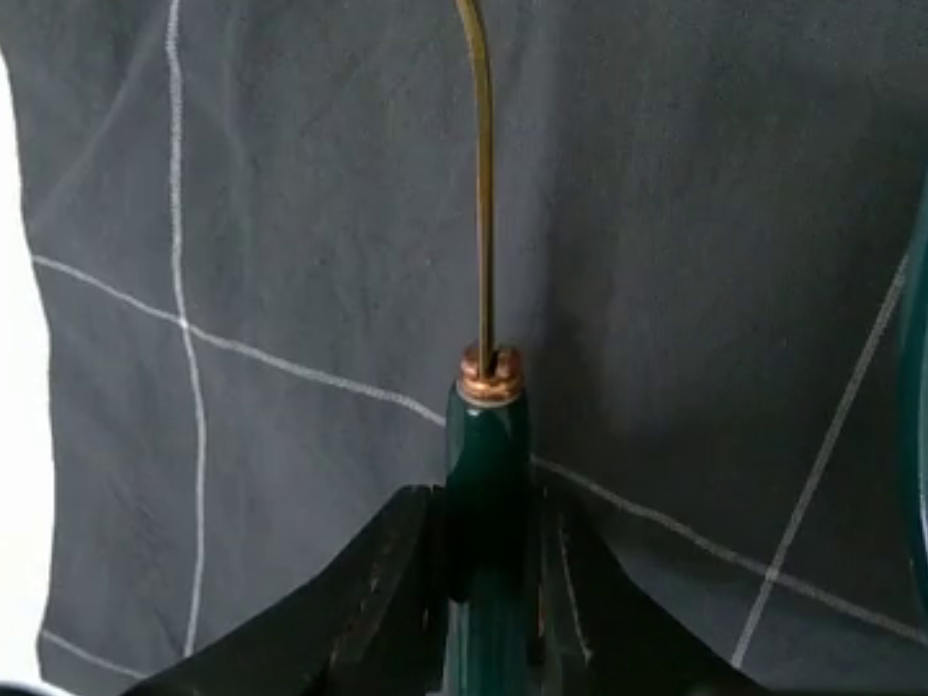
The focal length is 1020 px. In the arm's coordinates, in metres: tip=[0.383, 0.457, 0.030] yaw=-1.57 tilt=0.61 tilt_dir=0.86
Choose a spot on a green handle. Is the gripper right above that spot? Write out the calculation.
Green handle: at (488, 622)
Going straight down, the gripper lands at: (500, 499)
Error right in the image ≈ 0.006 m
Error up in the image ≈ -0.011 m
Image right, in the arm's axes = (cos(yaw), sin(yaw)) = (cos(-1.57), sin(-1.57)) = (0.001, -1.000)
Image up, in the arm's axes = (-sin(yaw), cos(yaw)) = (1.000, 0.001)
Move = error right × image right + error up × image up = 0.006 × (0.001, -1.000) + (-0.011) × (1.000, 0.001) = (-0.011, -0.006) m
New position = tip + move = (0.383, 0.457) + (-0.011, -0.006) = (0.372, 0.451) m
Distance to move = √((-0.011)² + (-0.006)²) = 0.013 m
Lined up (within 0.02 m)? 0.013 < 0.02, so yes
